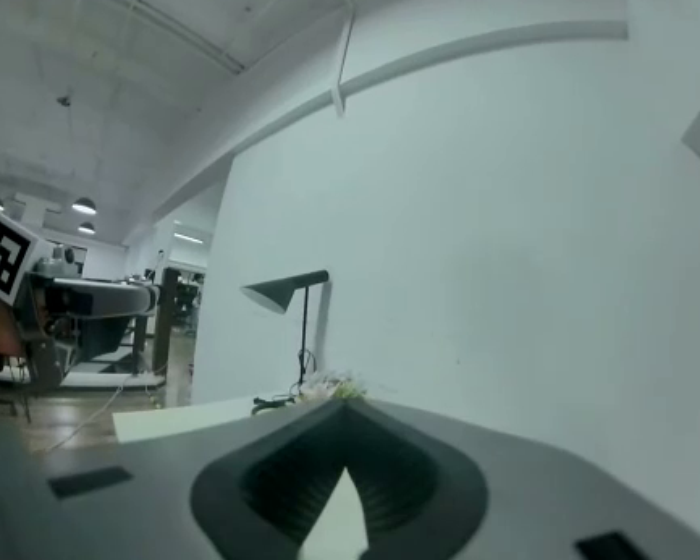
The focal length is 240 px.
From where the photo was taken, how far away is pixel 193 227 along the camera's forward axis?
180.15 inches

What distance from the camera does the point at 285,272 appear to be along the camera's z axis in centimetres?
102.2

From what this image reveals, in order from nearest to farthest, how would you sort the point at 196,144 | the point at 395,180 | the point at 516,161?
the point at 516,161, the point at 395,180, the point at 196,144

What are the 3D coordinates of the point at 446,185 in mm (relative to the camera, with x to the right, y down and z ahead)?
(291, -282, 680)

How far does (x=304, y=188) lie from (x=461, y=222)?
705 mm

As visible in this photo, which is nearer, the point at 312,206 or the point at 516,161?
the point at 516,161

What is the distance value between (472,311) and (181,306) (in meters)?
6.21

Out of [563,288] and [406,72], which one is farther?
[406,72]

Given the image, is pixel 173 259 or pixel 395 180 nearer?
pixel 395 180

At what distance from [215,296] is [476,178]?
4.753ft

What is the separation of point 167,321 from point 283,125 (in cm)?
237.4

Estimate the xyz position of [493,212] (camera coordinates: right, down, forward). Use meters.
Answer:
(0.385, -0.179, 0.591)

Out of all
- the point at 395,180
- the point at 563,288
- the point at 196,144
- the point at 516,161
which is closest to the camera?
the point at 563,288

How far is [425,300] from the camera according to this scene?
663mm

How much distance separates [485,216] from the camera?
1.979ft

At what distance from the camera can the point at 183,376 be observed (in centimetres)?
273.1

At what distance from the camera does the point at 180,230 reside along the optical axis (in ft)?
14.69

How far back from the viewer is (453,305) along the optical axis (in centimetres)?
61.8

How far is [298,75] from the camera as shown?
1.25 metres

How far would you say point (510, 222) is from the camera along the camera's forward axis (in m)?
0.56

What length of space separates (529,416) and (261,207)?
1384 millimetres

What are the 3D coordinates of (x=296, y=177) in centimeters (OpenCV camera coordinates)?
(-25.4, -49.3, 110.2)

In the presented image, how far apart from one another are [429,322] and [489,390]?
0.23m
